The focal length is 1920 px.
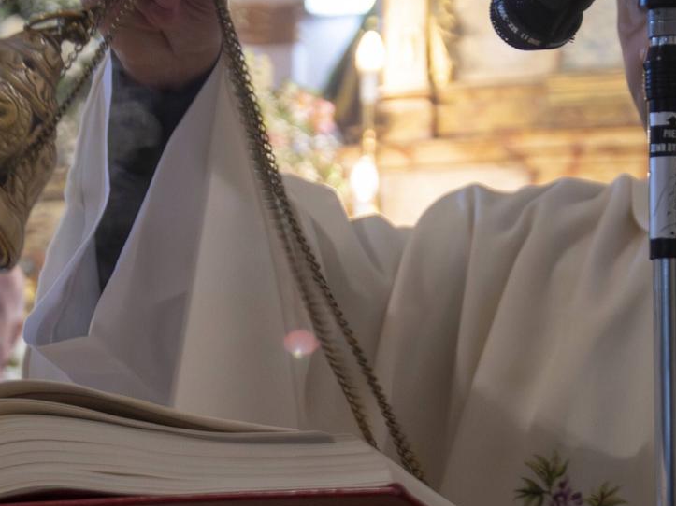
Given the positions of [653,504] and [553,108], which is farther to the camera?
[553,108]

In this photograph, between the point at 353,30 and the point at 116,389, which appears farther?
the point at 353,30

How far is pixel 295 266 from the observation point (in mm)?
2153

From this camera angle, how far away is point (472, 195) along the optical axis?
2.58 metres

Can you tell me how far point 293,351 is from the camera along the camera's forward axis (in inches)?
88.8

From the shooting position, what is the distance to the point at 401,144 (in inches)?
228

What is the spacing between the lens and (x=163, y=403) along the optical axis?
2197 mm

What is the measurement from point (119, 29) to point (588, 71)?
3.68 m

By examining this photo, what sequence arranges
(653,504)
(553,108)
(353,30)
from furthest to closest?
(353,30) → (553,108) → (653,504)

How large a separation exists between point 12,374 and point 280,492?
402 cm

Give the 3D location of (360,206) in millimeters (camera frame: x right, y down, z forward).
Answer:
(64, -132, 5467)

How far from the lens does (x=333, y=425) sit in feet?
7.54

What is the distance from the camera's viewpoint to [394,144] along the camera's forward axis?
229 inches

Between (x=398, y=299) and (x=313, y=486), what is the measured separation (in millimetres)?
1275

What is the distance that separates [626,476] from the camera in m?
2.19

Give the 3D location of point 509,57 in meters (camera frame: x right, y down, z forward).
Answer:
(0.52, -0.60, 5.83)

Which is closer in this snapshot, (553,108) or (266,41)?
(553,108)

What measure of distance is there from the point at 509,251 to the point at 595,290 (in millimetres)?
140

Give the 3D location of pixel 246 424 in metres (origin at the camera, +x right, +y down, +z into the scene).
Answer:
(-0.06, 0.12, 1.30)

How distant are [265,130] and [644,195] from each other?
62cm

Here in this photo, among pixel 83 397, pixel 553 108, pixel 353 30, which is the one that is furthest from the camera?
pixel 353 30

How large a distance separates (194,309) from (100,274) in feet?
0.46

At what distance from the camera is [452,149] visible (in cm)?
574
